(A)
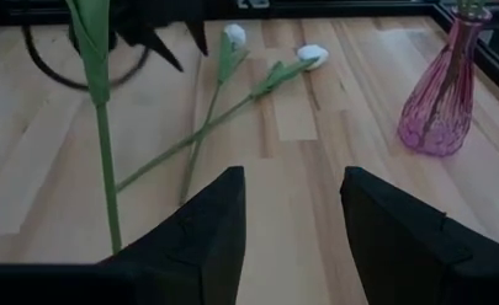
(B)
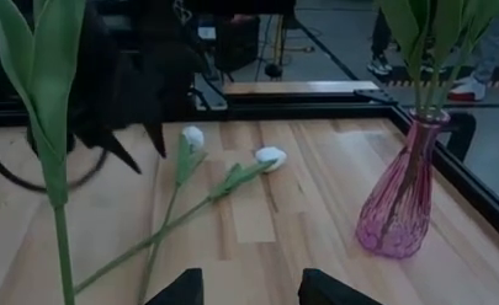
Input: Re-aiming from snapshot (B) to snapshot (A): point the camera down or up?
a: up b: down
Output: b
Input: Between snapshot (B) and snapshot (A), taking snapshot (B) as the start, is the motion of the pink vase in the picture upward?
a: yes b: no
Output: a
